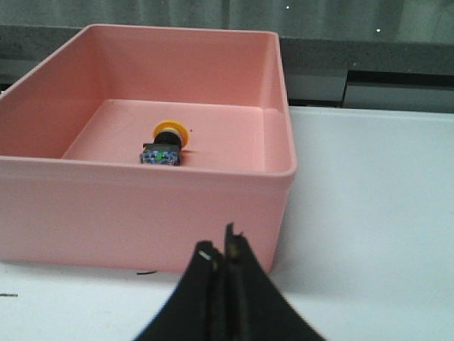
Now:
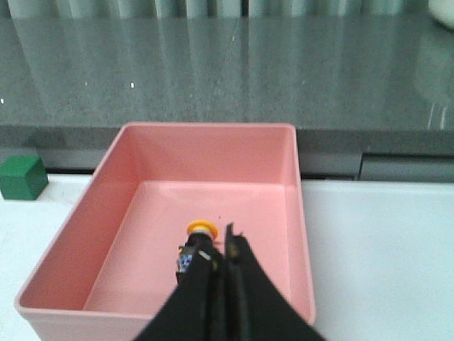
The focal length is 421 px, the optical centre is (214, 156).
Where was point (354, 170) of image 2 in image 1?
[337, 95]
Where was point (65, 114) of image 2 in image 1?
[23, 17]
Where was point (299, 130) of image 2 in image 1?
[282, 39]
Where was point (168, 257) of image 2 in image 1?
[132, 161]
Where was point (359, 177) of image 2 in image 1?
[342, 105]
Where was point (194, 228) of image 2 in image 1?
[161, 129]
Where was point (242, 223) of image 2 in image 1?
[217, 135]
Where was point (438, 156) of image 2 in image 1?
[427, 79]
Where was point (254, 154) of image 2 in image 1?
[233, 67]
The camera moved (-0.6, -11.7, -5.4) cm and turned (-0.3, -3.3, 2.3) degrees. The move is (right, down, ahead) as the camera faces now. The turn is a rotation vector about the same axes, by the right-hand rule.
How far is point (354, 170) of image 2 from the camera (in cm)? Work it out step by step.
In image 1: (337, 95)
Lens distortion: small
Corrected for the turn = (337, 95) rotated by (0.3, 3.3, -2.3) degrees = (361, 86)
Disparity in y = 86 − 170 = -84 px
Pixels from centre = 86 − 156 = -70 px
Depth = (focal length × move down − pixels from centre × move ahead) / disparity = (421 × (-11.7) − (-70) × (-5.4)) / (-84) = (-4925.7 − 378) / (-84) = -5303.7 / (-84) = 63.1 cm
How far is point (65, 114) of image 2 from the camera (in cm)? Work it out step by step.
In image 1: (23, 17)
Lens distortion: small
Corrected for the turn = (23, 17) rotated by (0.3, 3.3, -2.3) degrees = (46, 25)
Disparity in y = 25 − 114 = -89 px
Pixels from centre = 25 − 156 = -131 px
Depth = (focal length × move down − pixels from centre × move ahead) / disparity = (421 × (-11.7) − (-131) × (-5.4)) / (-89) = (-4925.7 − 707.4) / (-89) = -5633.1 / (-89) = 63.3 cm
